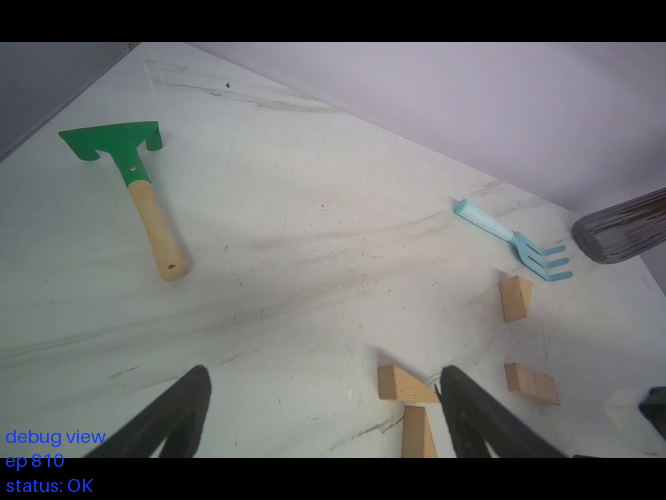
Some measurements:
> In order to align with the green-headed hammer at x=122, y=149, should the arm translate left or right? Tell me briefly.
Left.
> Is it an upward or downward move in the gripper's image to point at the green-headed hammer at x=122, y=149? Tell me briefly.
Up.
